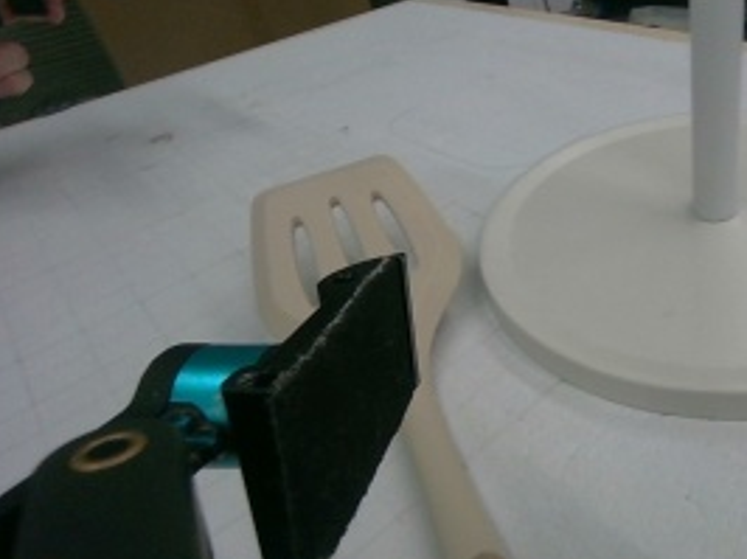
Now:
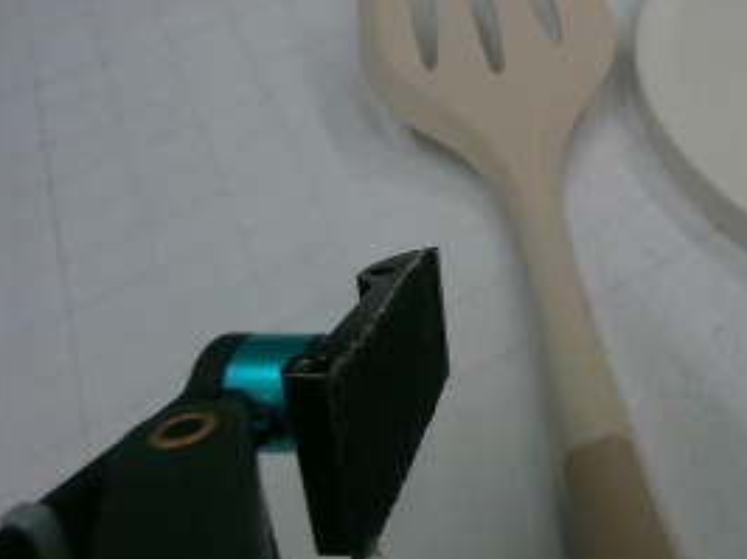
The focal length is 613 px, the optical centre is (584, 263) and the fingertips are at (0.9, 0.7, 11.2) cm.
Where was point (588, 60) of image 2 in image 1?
[443, 274]
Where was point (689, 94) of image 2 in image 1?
[524, 285]
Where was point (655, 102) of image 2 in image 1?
[498, 296]
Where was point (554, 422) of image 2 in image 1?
out of view
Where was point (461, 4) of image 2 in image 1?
[337, 253]
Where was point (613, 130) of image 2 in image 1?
[473, 325]
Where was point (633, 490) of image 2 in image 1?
out of view
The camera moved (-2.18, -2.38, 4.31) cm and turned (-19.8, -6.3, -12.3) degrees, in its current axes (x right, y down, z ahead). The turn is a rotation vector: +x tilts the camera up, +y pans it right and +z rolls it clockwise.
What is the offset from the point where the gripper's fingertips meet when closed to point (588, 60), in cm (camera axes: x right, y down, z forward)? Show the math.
In image 1: (443, 274)
Lens distortion: small
Without the rotation = (443, 274) rotated by (19.8, 6.3, 12.3) degrees = (531, 33)
Parallax in x = 531 - 588 = -57 px
Pixels from centre = 531 - 584 = -53 px
Depth = (focal length * move right - pixels from centre * move ahead) / parallax = (613 * (-2.18) - (-53) * 4.31) / (-57) = (-1336.34 - (-228.43)) / (-57) = -1107.91 / (-57) = 19.4 cm
Right of the camera = (x - centre x) * depth / focal length = (588 - 584) * 19.4 / 613 = 0.1 cm
Down from the camera = (y - centre y) * depth / focal length = (60 - 263) * 19.4 / 613 = -6.4 cm
Offset = (right, down, depth) - fingertips = (0.1, -6.4, 19.4) - (0.9, 0.7, 11.2) = (-0.8, -7.1, 8.2) cm
Would closing now pinch that exact spot? no
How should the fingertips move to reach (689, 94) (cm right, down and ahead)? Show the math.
In image 1: (524, 285)
Lens distortion: small
Without the rotation = (524, 285) rotated by (19.8, 6.3, 12.3) degrees = (611, 62)
Parallax in x = 611 - 689 = -78 px
Pixels from centre = 611 - 584 = 27 px
Depth = (focal length * move right - pixels from centre * move ahead) / parallax = (613 * (-2.18) - 27 * 4.31) / (-78) = (-1336.34 - 116.37) / (-78) = -1452.71 / (-78) = 18.6 cm
Right of the camera = (x - centre x) * depth / focal length = (689 - 584) * 18.6 / 613 = 3.2 cm
Down from the camera = (y - centre y) * depth / focal length = (94 - 263) * 18.6 / 613 = -5.1 cm
Offset = (right, down, depth) - fingertips = (3.2, -5.1, 18.6) - (0.9, 0.7, 11.2) = (2.3, -5.8, 7.4) cm
Would closing now pinch that exact spot? no
